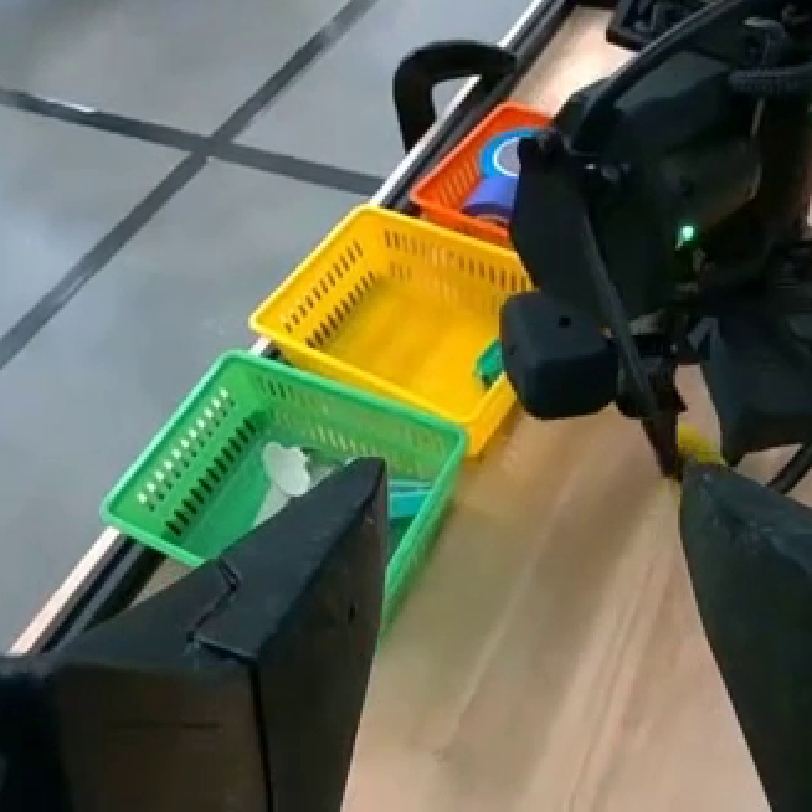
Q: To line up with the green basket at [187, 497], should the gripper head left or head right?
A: Left
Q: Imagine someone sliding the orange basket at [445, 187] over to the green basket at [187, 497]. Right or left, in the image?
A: Left
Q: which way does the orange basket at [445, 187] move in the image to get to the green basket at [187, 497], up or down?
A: Down
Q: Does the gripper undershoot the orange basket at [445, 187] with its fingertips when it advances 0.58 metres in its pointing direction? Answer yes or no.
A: No
